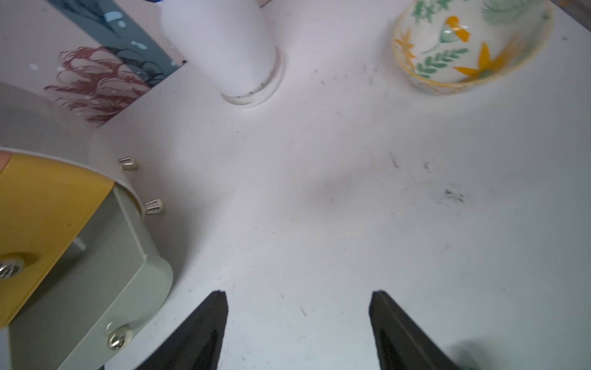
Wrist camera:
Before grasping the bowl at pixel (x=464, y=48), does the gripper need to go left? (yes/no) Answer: no
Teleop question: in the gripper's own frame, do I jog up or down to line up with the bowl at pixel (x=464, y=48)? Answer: up
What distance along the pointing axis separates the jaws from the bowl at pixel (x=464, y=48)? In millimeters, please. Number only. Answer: 215
